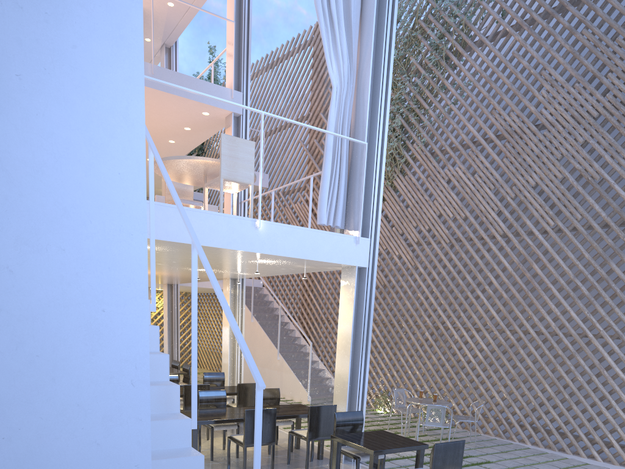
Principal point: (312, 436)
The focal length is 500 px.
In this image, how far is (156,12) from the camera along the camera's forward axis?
489 cm

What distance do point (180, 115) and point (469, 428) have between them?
3.73 m

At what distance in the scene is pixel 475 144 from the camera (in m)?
4.31

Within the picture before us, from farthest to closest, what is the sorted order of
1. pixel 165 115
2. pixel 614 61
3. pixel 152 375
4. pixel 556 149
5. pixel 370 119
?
pixel 165 115, pixel 556 149, pixel 614 61, pixel 370 119, pixel 152 375

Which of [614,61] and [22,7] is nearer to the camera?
[22,7]

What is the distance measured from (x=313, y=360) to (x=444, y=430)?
84.7 inches

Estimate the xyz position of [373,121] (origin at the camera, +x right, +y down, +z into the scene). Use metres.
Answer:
(0.35, -1.81, 2.89)

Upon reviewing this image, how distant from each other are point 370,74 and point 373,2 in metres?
0.34

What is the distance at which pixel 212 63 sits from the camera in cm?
470

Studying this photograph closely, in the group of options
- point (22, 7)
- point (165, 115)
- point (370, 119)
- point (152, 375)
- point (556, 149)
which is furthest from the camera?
point (165, 115)

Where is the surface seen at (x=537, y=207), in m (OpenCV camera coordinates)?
(1.74, -1.78, 3.89)

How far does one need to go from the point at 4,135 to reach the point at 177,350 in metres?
6.00

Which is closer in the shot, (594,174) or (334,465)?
(334,465)

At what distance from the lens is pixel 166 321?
6140mm

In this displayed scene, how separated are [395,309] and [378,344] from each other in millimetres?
411

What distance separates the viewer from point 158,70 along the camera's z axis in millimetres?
3837

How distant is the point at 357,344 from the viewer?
3.17 meters

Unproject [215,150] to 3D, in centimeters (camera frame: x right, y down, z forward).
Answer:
(-154, -454, 797)

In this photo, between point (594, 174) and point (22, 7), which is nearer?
point (22, 7)

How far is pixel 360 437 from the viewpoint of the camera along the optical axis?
260 centimetres

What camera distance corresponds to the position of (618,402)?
144 inches

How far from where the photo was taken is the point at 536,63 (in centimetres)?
385

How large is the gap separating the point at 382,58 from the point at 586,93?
1.76 m
